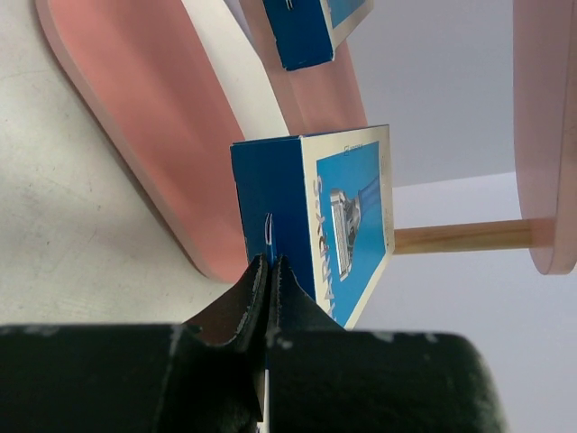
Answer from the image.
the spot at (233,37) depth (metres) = 0.536
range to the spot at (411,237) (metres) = 0.392
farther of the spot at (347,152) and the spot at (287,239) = spot at (347,152)
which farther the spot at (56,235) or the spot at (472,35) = spot at (472,35)
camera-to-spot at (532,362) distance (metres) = 0.621
